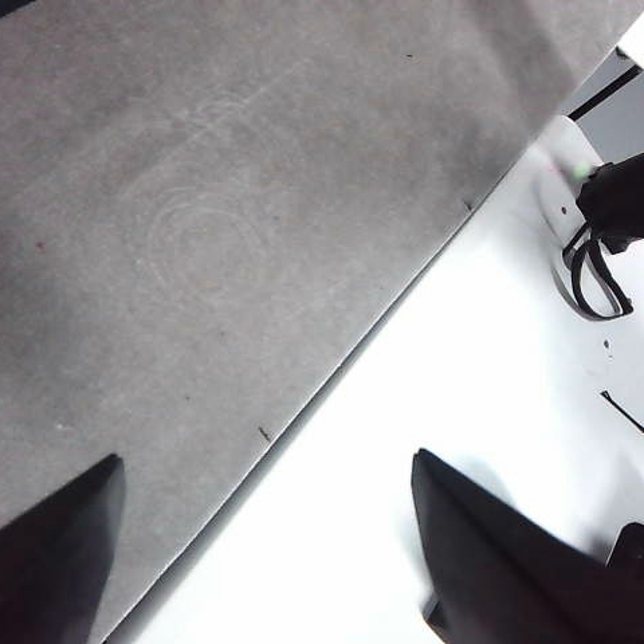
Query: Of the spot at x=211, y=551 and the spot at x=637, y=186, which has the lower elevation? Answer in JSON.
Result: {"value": "spot at x=211, y=551"}
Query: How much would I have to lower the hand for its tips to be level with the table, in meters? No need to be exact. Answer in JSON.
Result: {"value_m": 0.17}
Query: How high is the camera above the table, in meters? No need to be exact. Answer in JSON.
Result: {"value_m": 0.28}
